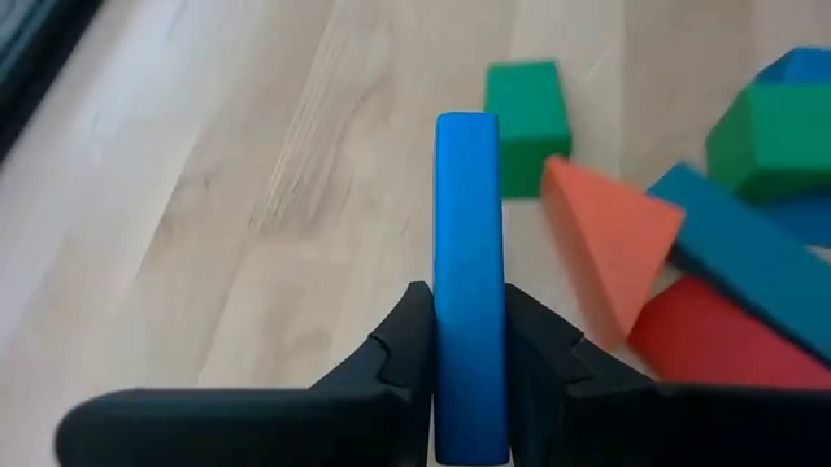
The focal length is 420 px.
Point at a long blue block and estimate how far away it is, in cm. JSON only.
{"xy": [469, 276], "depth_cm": 8.7}
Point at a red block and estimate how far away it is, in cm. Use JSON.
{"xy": [703, 343], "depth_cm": 11.8}
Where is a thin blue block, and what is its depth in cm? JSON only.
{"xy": [800, 213], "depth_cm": 13.0}
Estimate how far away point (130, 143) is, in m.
0.205
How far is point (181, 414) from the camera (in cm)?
3.5
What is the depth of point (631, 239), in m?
0.115
